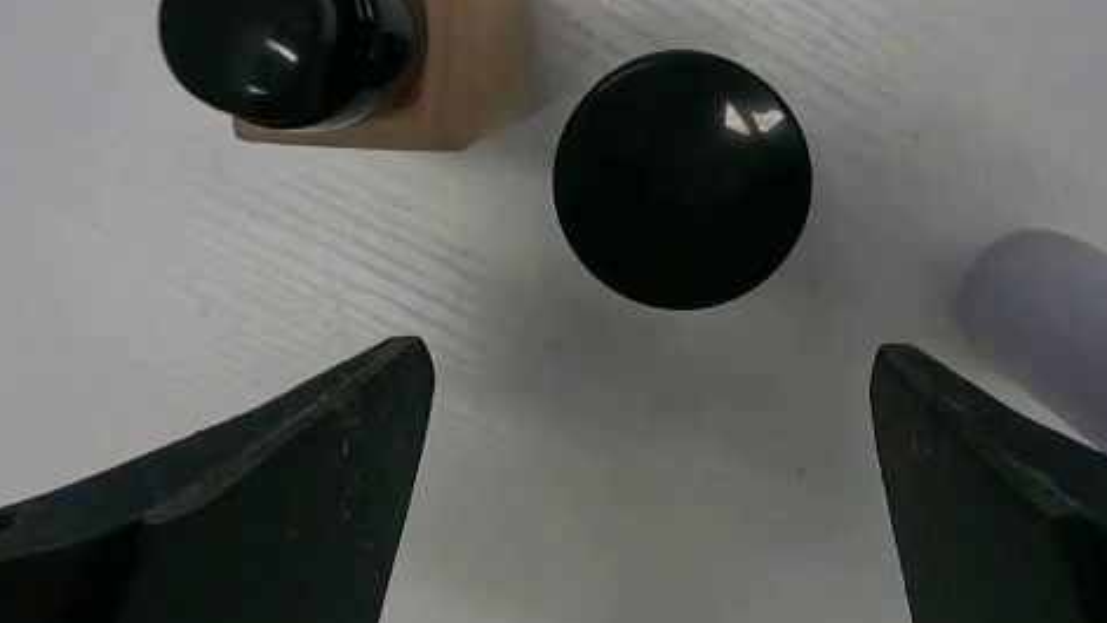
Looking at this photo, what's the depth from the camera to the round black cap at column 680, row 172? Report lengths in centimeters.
15.2 centimeters

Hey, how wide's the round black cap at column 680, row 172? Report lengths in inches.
1.7 inches

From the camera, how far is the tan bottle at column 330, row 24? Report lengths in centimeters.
8.9 centimeters

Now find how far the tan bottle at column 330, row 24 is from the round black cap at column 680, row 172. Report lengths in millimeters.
72 millimeters

